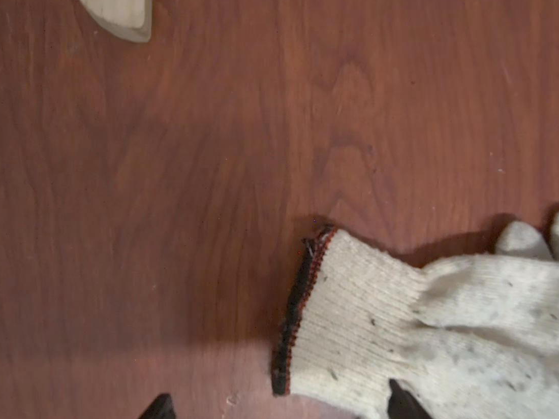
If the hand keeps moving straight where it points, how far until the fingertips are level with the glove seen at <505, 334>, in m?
0.047 m.
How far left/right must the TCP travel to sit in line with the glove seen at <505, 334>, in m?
Right: 0.094 m.
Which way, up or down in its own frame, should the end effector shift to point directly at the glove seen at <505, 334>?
Down.
